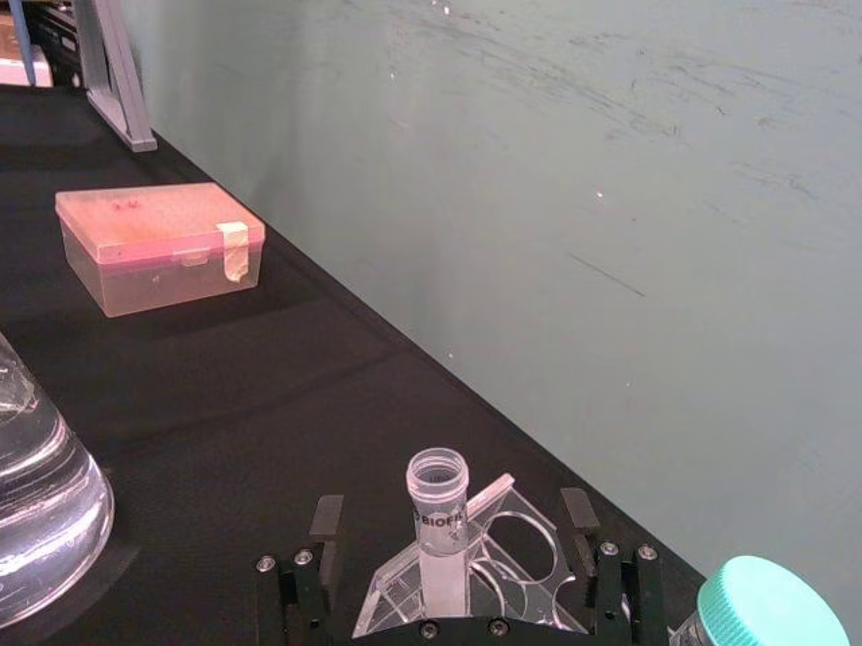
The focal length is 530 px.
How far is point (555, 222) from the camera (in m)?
0.70
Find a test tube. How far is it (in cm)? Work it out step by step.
Pixel: (438, 477)
Edge pixels: (416, 532), (468, 532)
Span in pixels = 468 − 416 = 52 px
Physical span ≈ 1.6 cm
Distance from the camera = focal length × physical span ÷ span in pixels = 530 × 1.6 ÷ 52 = 16.3 cm
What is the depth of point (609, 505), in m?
0.33
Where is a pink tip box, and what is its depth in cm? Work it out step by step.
Pixel: (148, 248)
Edge pixels: (66, 255), (263, 243)
Span in pixels = √((263 − 66)² + (255 − 243)²) = 197 px
Physical span ≈ 13.4 cm
Distance from the camera = focal length × physical span ÷ span in pixels = 530 × 13.4 ÷ 197 = 36.1 cm
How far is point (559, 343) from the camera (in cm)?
75.2
